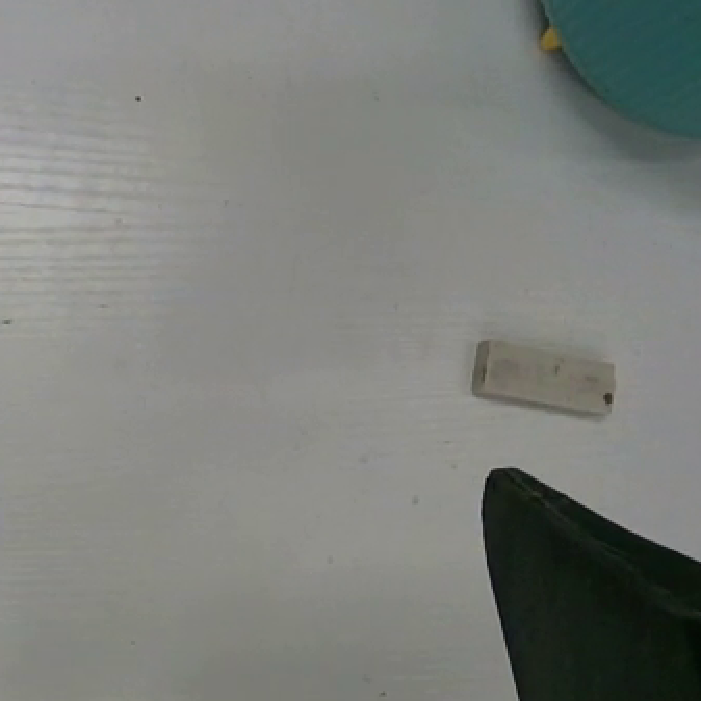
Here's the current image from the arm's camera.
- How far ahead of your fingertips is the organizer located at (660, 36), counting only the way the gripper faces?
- Approx. 17.4 centimeters.
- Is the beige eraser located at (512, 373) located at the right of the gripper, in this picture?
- Yes.
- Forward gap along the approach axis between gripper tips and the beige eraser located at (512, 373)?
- Approx. 11.8 centimeters.
